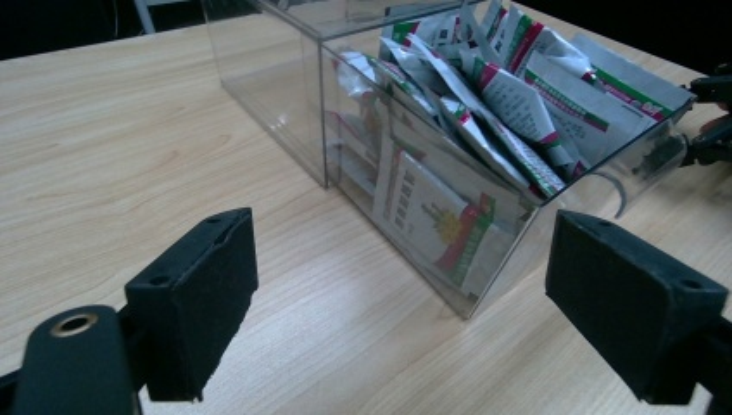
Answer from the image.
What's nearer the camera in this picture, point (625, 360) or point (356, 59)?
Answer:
point (625, 360)
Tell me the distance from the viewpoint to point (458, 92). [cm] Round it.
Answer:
20 centimeters
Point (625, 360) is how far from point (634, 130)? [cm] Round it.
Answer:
14 centimeters
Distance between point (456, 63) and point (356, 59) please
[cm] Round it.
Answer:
7 centimeters
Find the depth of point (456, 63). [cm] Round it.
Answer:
24 centimeters
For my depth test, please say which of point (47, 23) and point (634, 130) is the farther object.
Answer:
point (47, 23)
